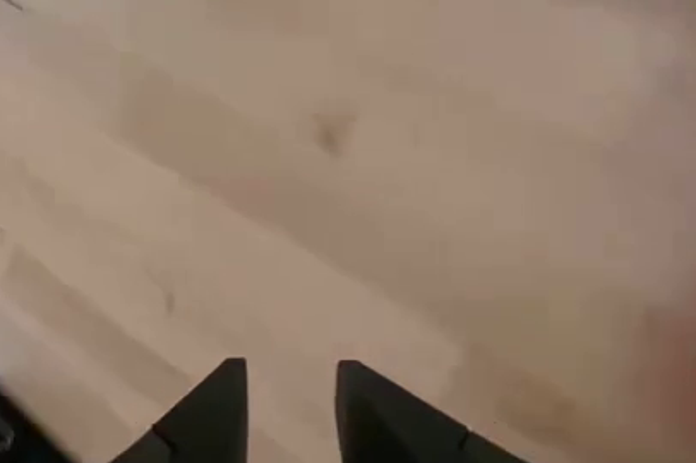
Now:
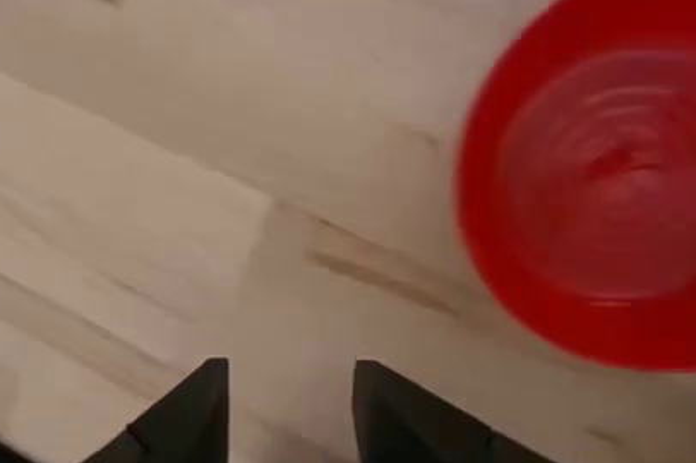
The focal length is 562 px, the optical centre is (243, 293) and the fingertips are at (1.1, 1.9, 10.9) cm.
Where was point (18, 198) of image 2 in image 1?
[210, 304]
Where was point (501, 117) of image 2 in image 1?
out of view
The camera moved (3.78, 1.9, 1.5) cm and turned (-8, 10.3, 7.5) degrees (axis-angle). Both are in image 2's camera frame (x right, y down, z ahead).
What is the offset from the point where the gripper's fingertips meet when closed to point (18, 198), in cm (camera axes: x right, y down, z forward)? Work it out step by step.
In image 1: (210, 304)
Lens distortion: small
Without the rotation = (210, 304) rotated by (8, -10.3, -7.5) degrees = (103, 236)
Disparity in x = 103 - 18 = 85 px
Pixels from centre = 103 - 243 = -140 px
Depth = (focal length * move right - pixels from centre * move ahead) / disparity = (562 * 3.78 - (-140) * 1.5) / 85 = (2124.36 - (-210)) / 85 = 2334.36 / 85 = 27.5 cm
Right of the camera = (x - centre x) * depth / focal length = (18 - 243) * 27.5 / 562 = -11.0 cm
Down from the camera = (y - centre y) * depth / focal length = (198 - 293) * 27.5 / 562 = -4.6 cm
From the fingertips = (right, down, depth) - fingertips = (-11.0, -4.6, 27.5) - (1.1, 1.9, 10.9) = (-12.1, -6.5, 16.6) cm
Would the fingertips close on that exact spot? no
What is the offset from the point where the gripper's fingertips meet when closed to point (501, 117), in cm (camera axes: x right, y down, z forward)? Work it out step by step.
In image 1: out of view, so can't triangulate
Depth by eye ~ 20.0 cm
Right of the camera = (x - centre x) * depth / focal length = (501 - 243) * 20.0 / 562 = 9.2 cm
Down from the camera = (y - centre y) * depth / focal length = (117 - 293) * 20.0 / 562 = -6.3 cm
From the fingertips = (right, down, depth) - fingertips = (9.2, -6.3, 20.0) - (1.1, 1.9, 10.9) = (8.1, -8.2, 9.1) cm
Would the fingertips close on that exact spot? no
